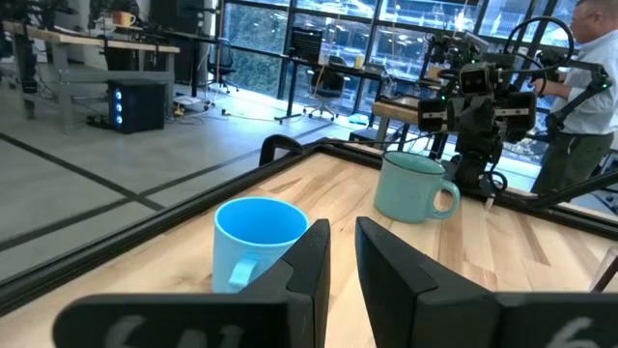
A tight bounding box around the teal-green mug seen at (410, 184) must grow to also include the blue mug seen at (261, 223). Which side edge has to be pushed outward, the left or right one? Answer: left
A card covers exactly one half of the image, right or left. Which half must it be if the teal-green mug seen at (410, 184) is hidden? Answer: right
If I tell someone to run a cable straight from the camera to one object, which needs less cable, the teal-green mug seen at (410, 184) or the blue mug seen at (261, 223)? Answer: the blue mug
If I rotate the picture 270 degrees clockwise, is the gripper above or below the blue mug seen at (261, 223)? Answer: above
